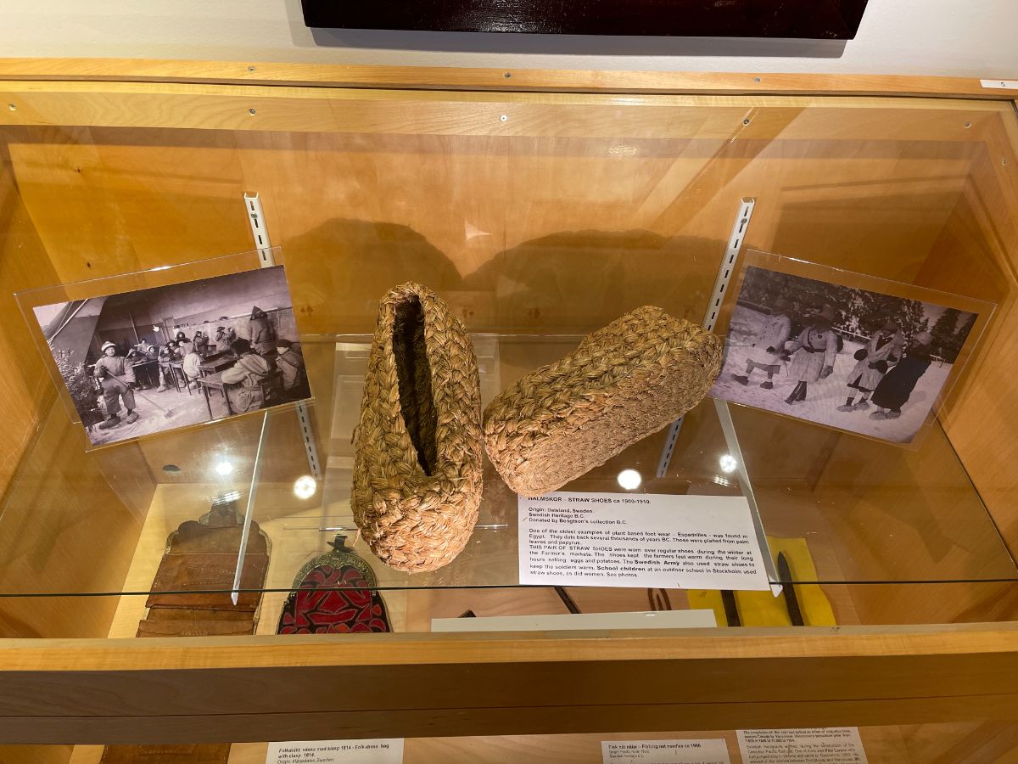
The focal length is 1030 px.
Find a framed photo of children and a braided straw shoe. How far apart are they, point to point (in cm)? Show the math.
Framed photo of children: at (171, 347), depth ~ 105.1 cm
Braided straw shoe: at (417, 434), depth ~ 99.6 cm
Difference across the image ~ 26.9 cm
Depth difference = 105.1 - 99.6 = 5.5 cm
Total distance = sqrt(difference across the image**2 + depth difference**2) = sqrt(26.9**2 + 5.5**2) = 27.5 cm
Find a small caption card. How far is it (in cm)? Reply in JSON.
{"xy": [638, 542], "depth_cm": 98.0}
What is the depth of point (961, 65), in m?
1.105
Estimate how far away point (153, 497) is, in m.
1.054
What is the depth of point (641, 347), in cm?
101.6
